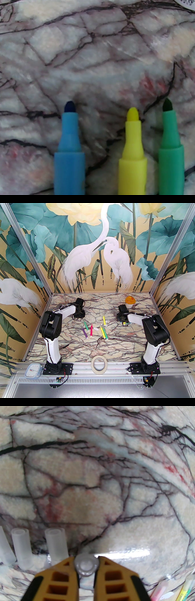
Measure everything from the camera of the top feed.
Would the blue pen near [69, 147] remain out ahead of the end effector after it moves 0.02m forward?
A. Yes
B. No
B.
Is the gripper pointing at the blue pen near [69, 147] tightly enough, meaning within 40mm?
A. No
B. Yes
B.
